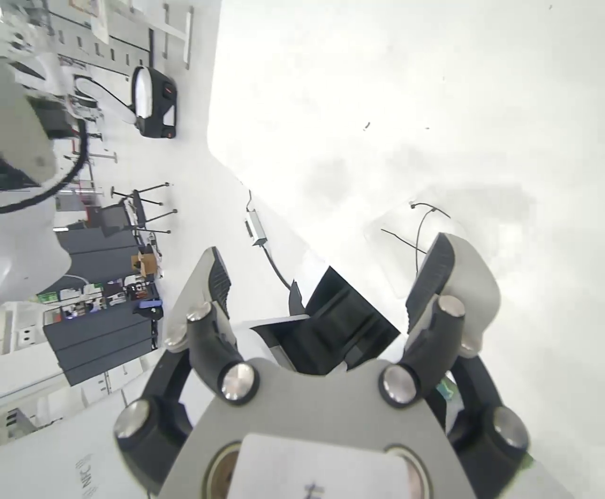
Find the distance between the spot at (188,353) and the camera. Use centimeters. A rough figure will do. 8 cm
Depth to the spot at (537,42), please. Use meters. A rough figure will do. 0.17 m
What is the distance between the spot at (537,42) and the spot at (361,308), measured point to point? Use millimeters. 705 mm
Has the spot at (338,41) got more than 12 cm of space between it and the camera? yes
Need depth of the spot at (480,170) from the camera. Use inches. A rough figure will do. 8 in
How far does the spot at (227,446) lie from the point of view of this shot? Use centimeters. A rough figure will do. 5 cm
